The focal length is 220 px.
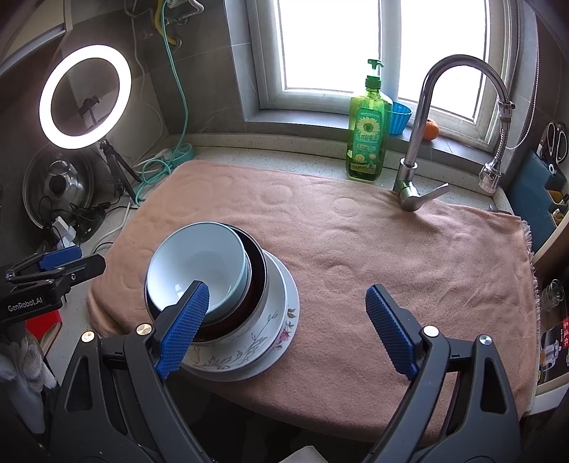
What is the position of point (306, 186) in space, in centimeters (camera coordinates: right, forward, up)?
(4.2, 44.5, 8.0)

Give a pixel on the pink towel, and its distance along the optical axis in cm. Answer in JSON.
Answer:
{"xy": [356, 249], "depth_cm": 33.3}

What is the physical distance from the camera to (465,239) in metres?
0.316

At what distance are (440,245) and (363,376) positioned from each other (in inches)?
10.08

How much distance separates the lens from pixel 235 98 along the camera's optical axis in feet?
1.762

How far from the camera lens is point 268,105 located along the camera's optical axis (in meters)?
0.640

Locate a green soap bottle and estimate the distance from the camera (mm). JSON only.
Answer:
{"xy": [368, 132], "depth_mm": 403}

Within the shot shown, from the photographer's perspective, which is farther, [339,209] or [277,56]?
[277,56]

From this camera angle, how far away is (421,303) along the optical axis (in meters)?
0.263

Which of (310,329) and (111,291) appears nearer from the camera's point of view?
(310,329)

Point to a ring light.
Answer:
(84, 96)

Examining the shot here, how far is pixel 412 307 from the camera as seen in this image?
0.263 meters

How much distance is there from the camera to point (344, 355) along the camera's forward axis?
23.4 centimetres

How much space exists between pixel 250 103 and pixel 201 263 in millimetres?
554

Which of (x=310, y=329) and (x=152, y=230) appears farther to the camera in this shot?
(x=152, y=230)

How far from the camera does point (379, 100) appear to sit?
0.351 m

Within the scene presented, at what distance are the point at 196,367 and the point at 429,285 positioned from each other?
338mm

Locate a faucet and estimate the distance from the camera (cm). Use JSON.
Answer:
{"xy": [416, 135], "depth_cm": 31.4}

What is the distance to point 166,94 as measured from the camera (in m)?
0.577

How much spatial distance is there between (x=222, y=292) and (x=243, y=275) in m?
0.034

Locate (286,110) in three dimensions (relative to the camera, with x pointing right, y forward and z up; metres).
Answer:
(0.002, 0.622, 0.360)

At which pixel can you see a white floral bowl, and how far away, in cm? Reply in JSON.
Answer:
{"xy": [249, 338], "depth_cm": 23.4}

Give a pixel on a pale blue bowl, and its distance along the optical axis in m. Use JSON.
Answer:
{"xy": [196, 260], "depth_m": 0.226}
